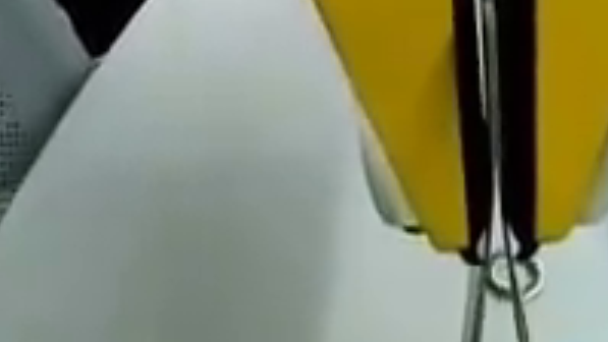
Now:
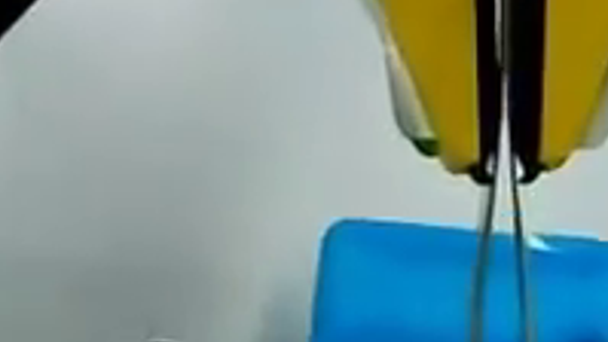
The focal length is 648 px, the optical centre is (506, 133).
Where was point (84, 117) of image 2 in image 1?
[306, 41]
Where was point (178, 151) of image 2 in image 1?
hidden
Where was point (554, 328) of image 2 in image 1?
out of view
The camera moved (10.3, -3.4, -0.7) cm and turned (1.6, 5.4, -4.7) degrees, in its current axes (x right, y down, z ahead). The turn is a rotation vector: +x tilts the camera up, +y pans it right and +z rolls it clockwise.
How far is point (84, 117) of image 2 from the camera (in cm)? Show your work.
In image 1: (306, 41)
Lens distortion: too large to triangulate
Depth ≈ 28.4 cm
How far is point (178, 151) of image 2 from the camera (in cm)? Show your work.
In image 1: hidden, so can't triangulate
Depth ≈ 28.5 cm
